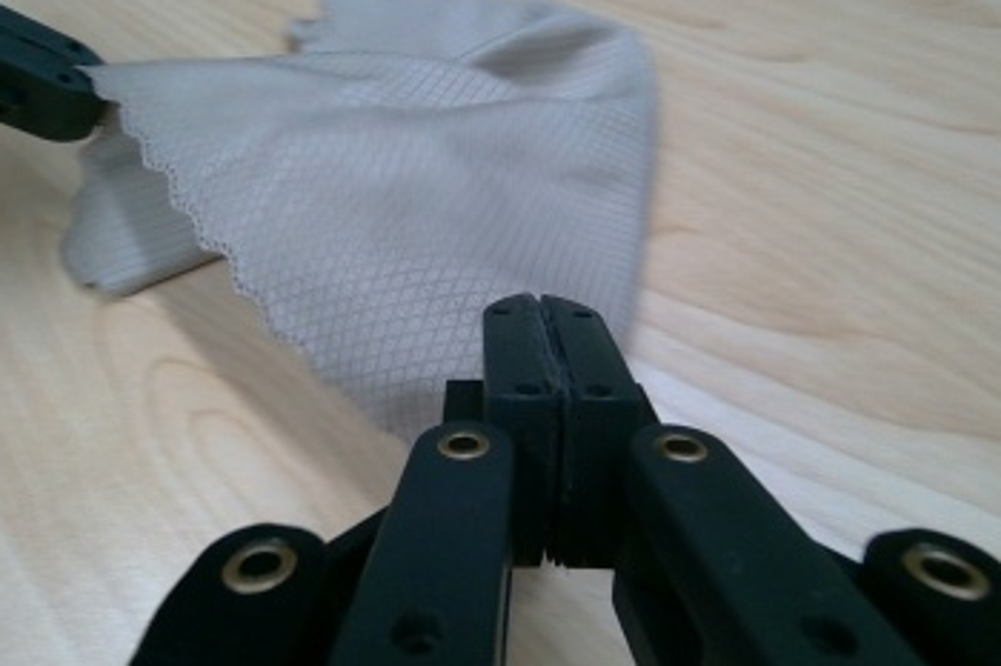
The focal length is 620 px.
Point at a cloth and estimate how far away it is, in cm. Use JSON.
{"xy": [353, 195], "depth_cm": 13.0}
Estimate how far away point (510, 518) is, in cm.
6.3
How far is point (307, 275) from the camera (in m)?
0.116
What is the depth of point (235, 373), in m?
0.160
